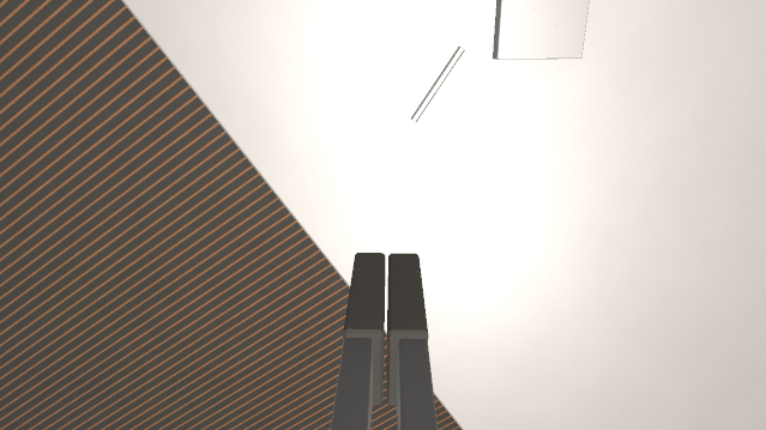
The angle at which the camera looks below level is 71 degrees.
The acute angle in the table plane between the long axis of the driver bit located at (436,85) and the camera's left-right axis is 57 degrees.
